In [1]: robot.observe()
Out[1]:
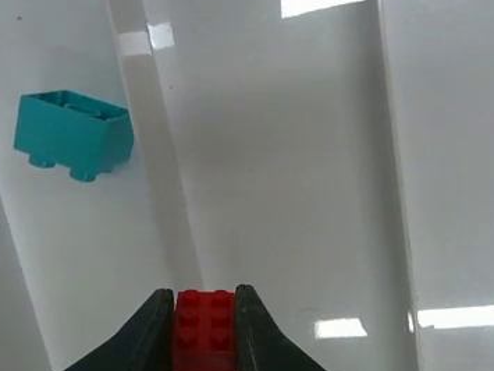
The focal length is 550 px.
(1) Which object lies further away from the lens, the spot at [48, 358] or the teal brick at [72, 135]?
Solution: spot at [48, 358]
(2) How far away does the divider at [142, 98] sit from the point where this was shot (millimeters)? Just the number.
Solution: 210
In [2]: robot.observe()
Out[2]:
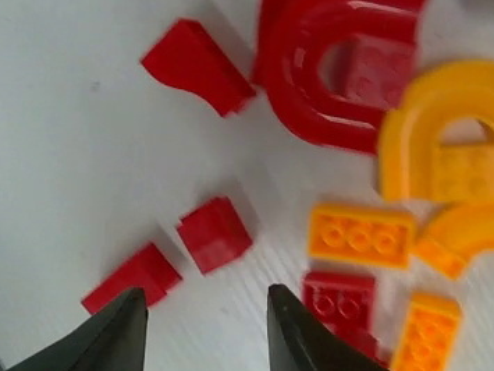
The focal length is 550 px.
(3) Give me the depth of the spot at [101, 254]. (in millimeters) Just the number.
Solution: 210
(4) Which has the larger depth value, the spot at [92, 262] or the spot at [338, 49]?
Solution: spot at [92, 262]
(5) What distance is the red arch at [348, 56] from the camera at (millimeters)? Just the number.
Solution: 153
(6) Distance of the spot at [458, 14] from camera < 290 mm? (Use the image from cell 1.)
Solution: yes
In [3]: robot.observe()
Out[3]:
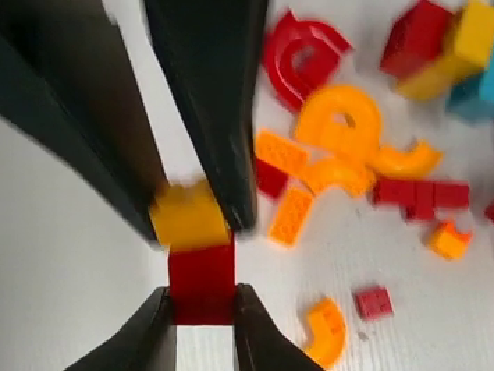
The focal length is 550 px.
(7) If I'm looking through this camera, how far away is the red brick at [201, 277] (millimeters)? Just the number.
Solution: 131
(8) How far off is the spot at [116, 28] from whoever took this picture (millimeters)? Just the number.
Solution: 128
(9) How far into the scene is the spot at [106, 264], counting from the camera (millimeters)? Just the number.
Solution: 306
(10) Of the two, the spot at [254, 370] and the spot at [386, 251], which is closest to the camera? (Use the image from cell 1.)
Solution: spot at [254, 370]
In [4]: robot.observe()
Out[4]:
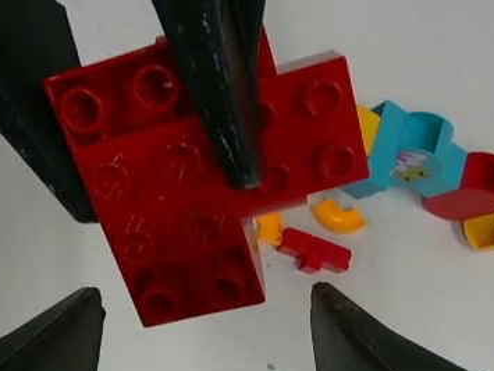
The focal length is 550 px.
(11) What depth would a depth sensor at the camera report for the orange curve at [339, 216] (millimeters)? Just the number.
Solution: 409
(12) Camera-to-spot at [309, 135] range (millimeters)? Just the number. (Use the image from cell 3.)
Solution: 323
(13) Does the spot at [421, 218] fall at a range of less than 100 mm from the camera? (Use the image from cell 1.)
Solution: no
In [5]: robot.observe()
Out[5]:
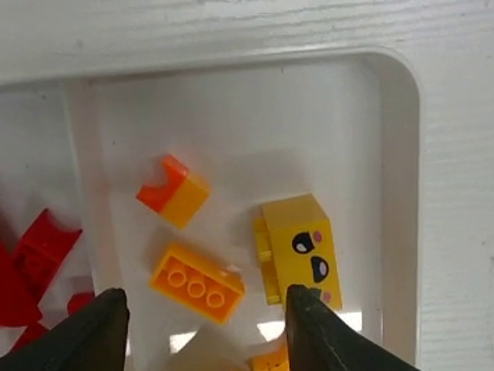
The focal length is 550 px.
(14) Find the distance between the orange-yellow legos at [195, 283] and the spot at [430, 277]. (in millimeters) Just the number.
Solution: 93
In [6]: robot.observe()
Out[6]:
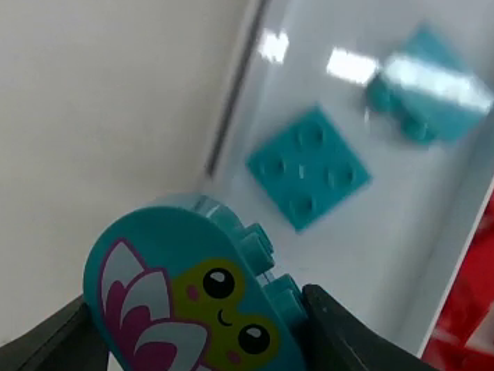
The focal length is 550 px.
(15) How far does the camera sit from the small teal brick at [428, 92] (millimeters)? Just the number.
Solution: 166
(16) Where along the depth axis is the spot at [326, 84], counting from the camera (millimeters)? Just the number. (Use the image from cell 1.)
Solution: 198
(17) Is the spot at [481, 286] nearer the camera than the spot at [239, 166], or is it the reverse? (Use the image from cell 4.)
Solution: spot at [239, 166]
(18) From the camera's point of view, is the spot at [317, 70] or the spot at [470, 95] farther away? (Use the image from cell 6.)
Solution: spot at [317, 70]
